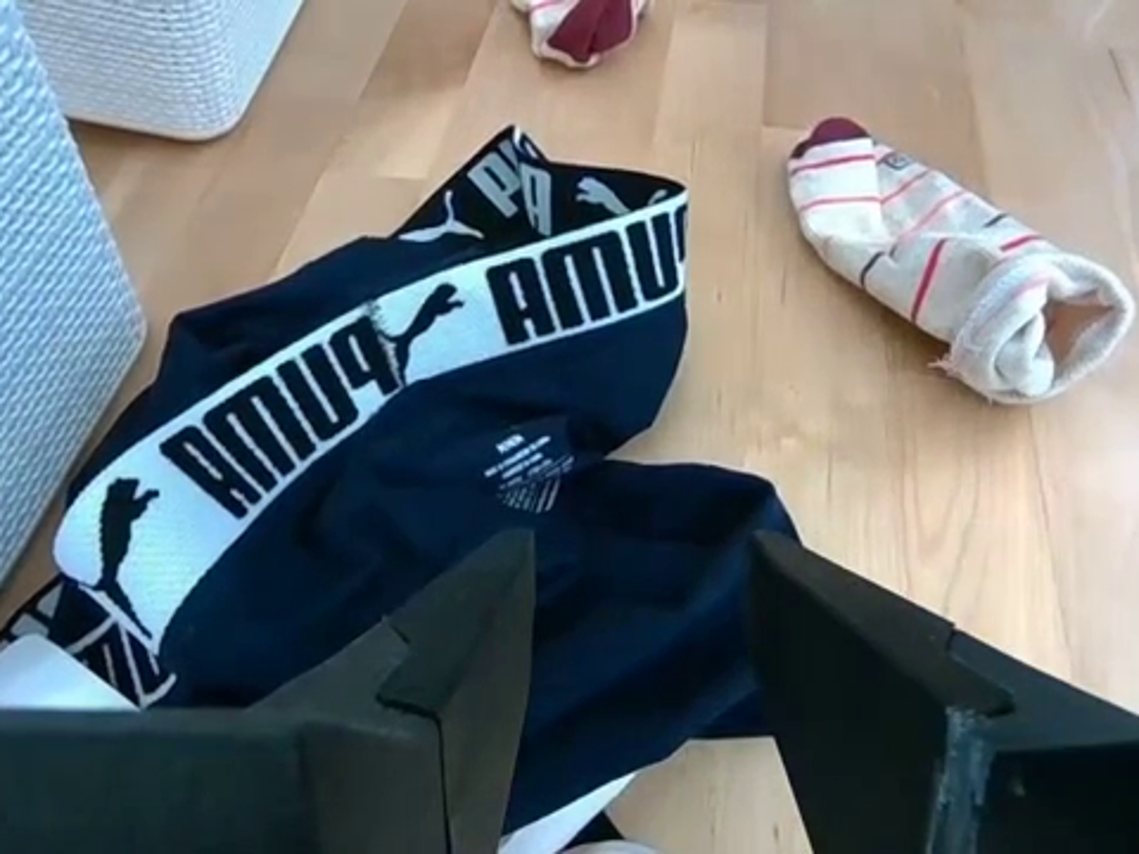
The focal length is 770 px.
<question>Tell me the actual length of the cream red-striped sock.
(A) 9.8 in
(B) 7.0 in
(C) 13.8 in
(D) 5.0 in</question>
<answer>(D) 5.0 in</answer>
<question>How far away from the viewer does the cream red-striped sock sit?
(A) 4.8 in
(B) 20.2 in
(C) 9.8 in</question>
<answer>(C) 9.8 in</answer>
